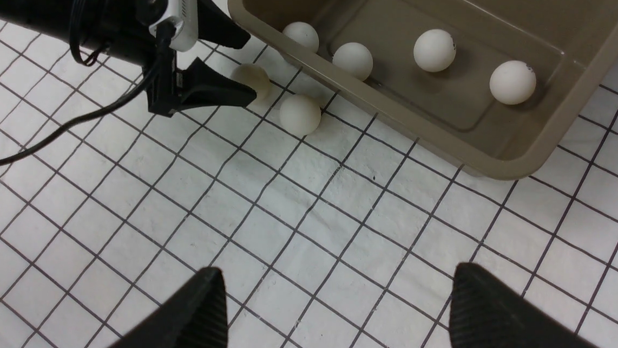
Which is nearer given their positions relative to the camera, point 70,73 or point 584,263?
point 584,263

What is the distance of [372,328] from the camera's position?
1.334 ft

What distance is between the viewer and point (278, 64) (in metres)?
0.515

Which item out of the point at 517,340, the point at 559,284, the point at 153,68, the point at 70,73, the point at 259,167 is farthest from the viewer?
the point at 70,73

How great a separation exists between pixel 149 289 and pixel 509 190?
333mm

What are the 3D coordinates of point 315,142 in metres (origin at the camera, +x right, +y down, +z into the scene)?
(0.007, -0.031, 0.477)

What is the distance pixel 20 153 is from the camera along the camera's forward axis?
18.16 inches

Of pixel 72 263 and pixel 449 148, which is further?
pixel 72 263

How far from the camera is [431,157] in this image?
45.8 cm

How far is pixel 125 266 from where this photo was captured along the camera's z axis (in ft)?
1.481

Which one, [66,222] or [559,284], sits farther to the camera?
[66,222]

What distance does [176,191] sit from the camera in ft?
1.552

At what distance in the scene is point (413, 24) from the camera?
1.698 ft

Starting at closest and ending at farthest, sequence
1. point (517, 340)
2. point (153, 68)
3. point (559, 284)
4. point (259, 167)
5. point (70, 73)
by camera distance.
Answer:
point (517, 340) → point (153, 68) → point (559, 284) → point (259, 167) → point (70, 73)

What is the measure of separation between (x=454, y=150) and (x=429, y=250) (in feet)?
0.340

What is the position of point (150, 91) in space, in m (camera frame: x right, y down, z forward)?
(-0.123, -0.064, 0.386)

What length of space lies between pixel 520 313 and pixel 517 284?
35.1cm

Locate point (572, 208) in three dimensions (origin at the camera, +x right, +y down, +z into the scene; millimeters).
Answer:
(230, 30, 426)

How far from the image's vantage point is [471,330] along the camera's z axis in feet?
0.339

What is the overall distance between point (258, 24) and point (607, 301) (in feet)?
1.218

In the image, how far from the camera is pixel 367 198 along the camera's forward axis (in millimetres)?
449

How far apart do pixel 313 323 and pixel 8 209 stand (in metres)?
0.316

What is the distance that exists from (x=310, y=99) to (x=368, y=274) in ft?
0.559
